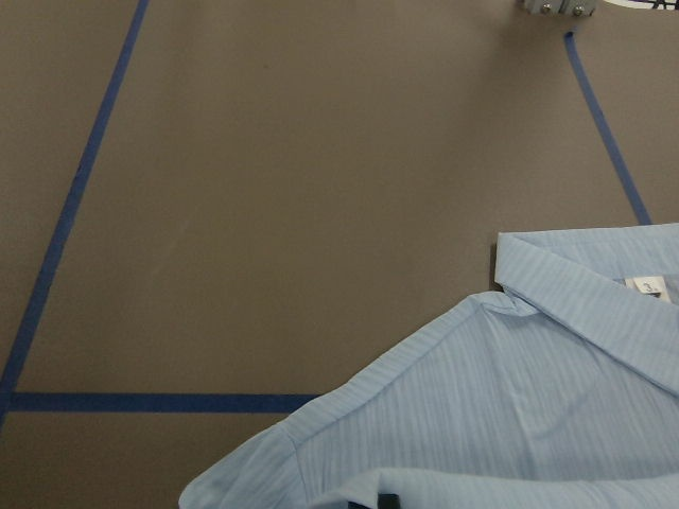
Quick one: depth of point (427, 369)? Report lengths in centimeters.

Approximately 27.8 cm.

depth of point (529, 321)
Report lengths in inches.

The camera is 11.7 in from point (529, 321).

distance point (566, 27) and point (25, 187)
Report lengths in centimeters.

It's about 48.4 cm.

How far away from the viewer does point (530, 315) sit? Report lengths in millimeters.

Approximately 299 mm.

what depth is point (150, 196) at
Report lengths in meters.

The depth is 0.340 m.

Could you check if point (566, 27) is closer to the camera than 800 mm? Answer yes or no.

Yes

